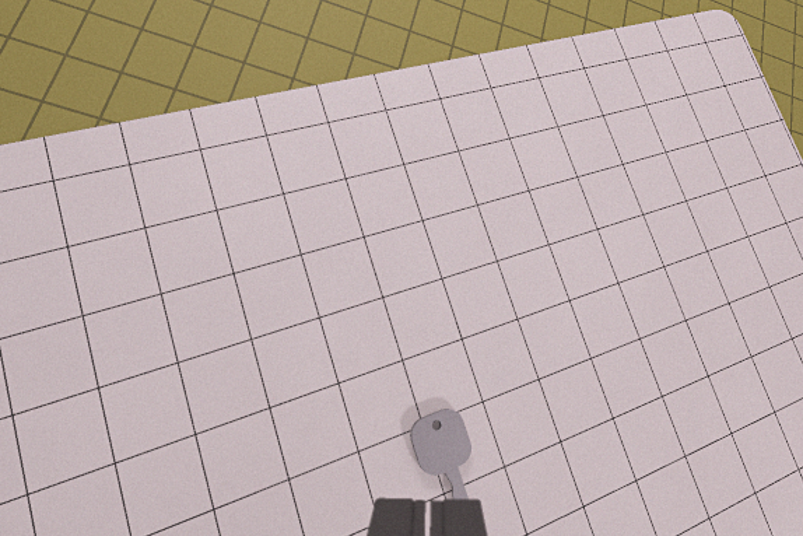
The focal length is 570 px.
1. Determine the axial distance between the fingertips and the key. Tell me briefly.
4.5 in ahead.
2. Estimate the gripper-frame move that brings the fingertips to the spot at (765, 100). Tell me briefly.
7.7 in right, 3.1 in up and 9.5 in forward in the gripper frame.
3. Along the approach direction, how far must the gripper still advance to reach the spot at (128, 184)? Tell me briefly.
Approx. 5.5 in.
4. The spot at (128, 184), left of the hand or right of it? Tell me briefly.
Should be left.
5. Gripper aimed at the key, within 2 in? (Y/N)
N.
